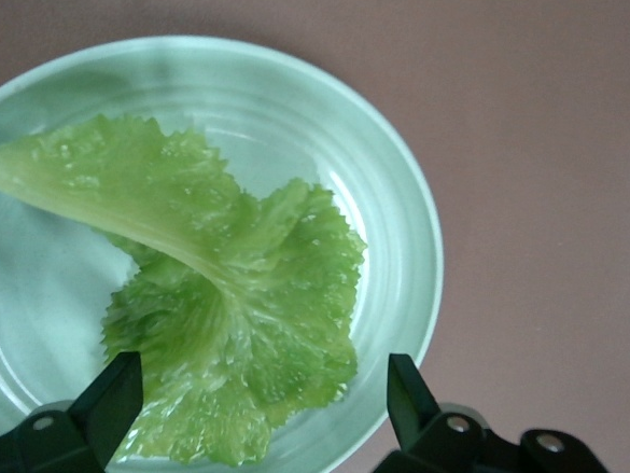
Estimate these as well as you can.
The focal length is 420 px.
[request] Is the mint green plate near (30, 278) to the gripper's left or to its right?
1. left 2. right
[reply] 1. left
